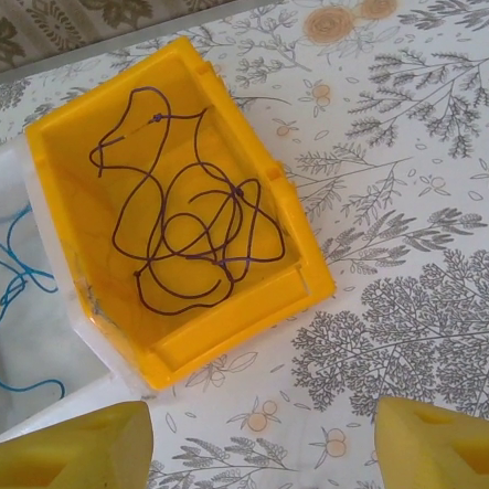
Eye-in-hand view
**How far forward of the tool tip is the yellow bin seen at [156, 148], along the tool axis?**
Approx. 25.9 cm.

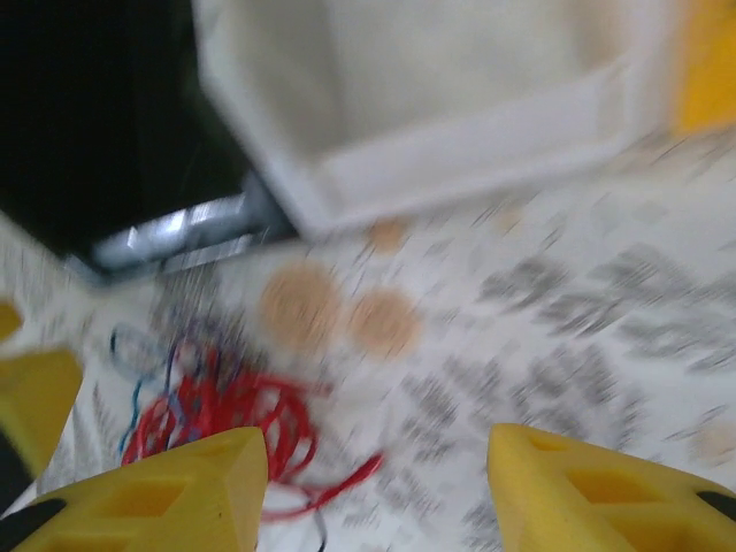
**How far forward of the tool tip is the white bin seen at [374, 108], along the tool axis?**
Approx. 13.4 cm.

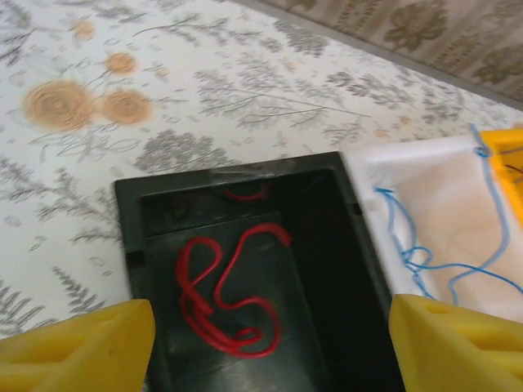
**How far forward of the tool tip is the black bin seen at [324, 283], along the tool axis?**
Approx. 8.6 cm.

